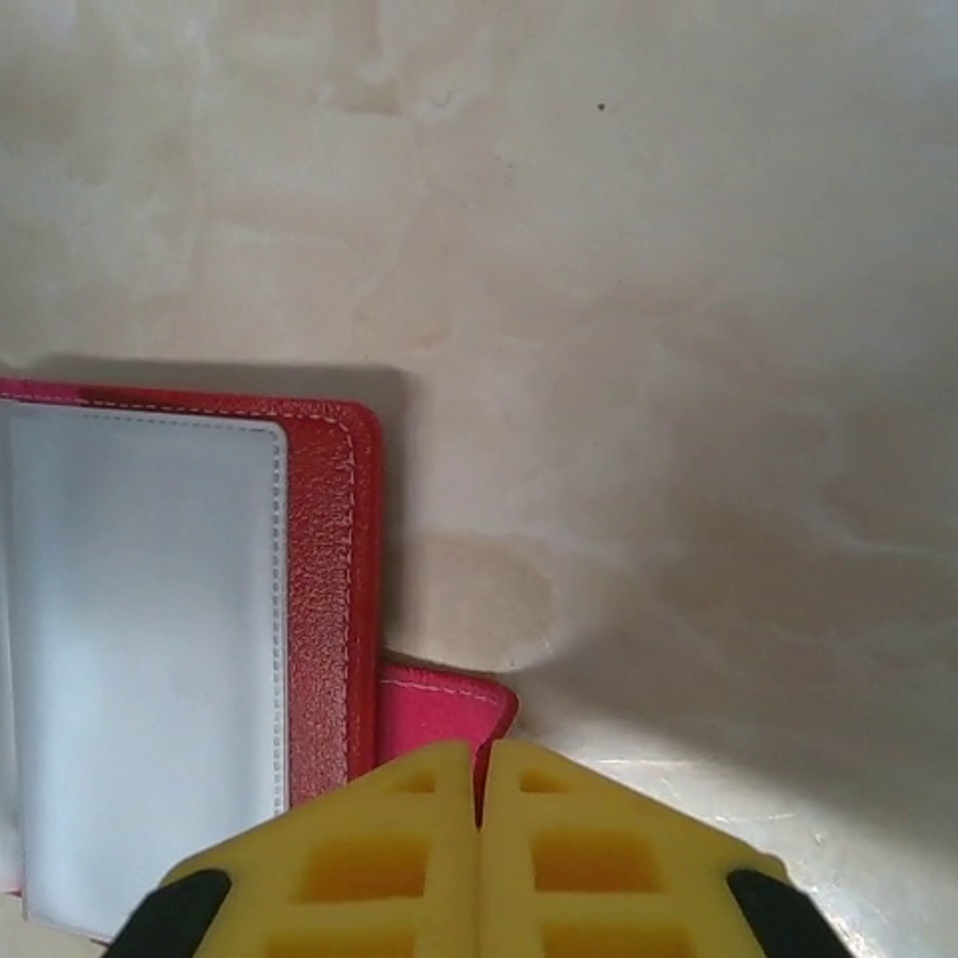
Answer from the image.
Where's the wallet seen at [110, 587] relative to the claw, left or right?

left

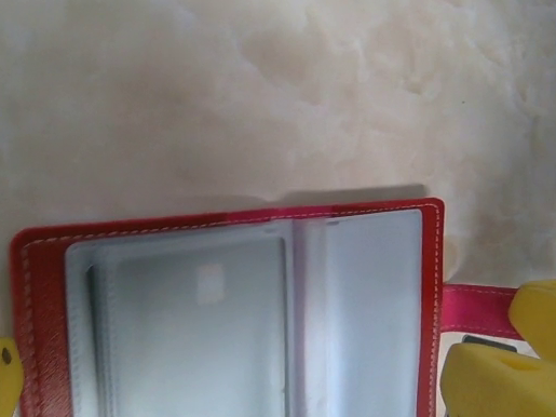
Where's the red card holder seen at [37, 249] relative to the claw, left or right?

left

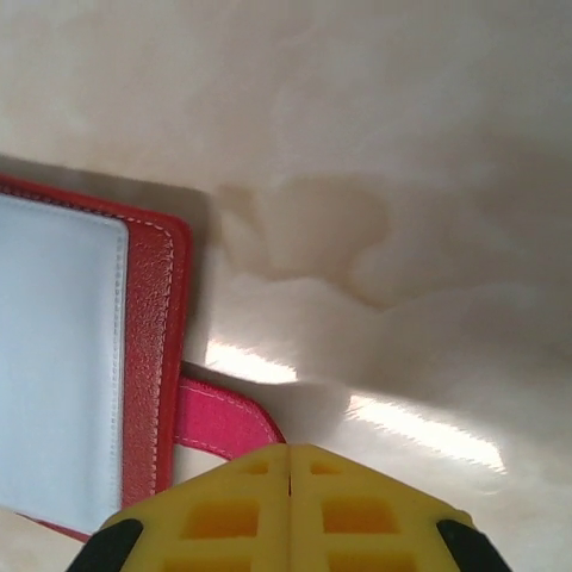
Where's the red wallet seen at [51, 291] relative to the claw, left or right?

left

